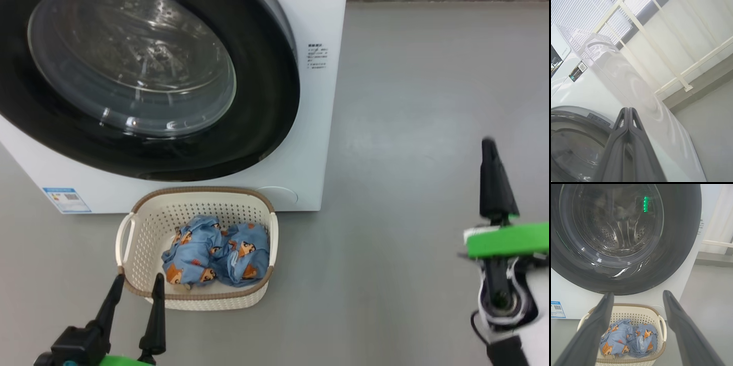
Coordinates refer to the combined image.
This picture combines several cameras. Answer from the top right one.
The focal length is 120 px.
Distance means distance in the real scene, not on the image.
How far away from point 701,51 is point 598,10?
103.9 cm

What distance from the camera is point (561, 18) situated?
1252 millimetres

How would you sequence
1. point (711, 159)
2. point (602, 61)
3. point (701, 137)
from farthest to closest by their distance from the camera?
point (701, 137) > point (711, 159) > point (602, 61)

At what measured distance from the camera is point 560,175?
49.7 centimetres

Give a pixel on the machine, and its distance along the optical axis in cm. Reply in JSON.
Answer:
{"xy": [594, 94], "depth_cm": 36.5}

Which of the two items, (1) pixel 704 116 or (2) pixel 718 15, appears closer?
(1) pixel 704 116

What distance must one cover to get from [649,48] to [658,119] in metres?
0.862

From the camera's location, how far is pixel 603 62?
445 mm

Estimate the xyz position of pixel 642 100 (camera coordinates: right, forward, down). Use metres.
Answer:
(-0.001, 0.524, 0.041)

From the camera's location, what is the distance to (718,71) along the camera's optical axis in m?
1.140

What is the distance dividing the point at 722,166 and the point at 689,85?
0.798m

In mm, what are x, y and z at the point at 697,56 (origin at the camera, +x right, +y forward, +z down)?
(493, 1212, -312)

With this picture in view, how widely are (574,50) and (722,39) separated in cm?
122.6

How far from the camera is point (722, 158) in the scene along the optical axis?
23.62 inches

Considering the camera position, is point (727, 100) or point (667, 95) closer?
point (727, 100)

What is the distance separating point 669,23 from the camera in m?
1.116

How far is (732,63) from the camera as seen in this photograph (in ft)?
3.570

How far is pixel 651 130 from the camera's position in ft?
1.365
